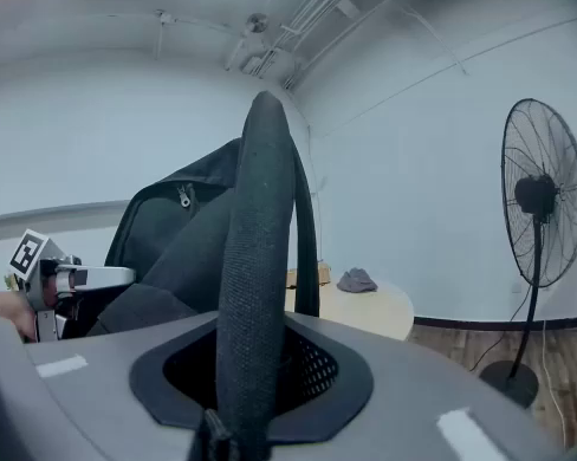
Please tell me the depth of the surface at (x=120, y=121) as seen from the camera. It's about 90.9 cm away.
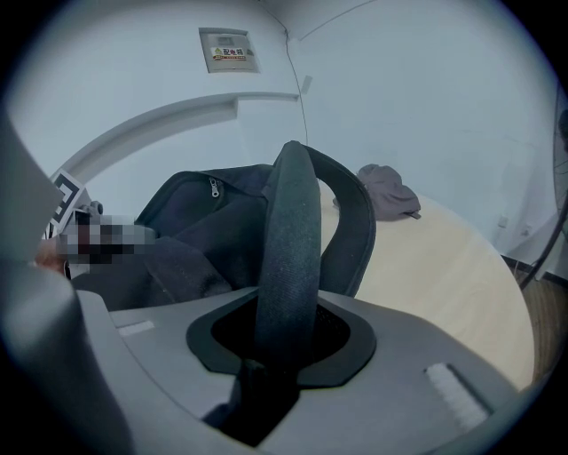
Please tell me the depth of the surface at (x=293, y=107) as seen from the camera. It's about 110.6 cm away.
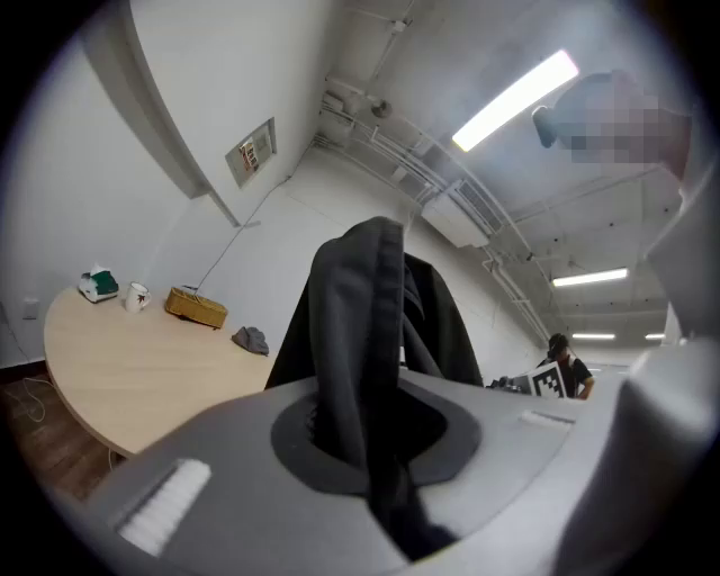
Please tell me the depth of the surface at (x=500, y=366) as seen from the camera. It's about 309.6 cm away.
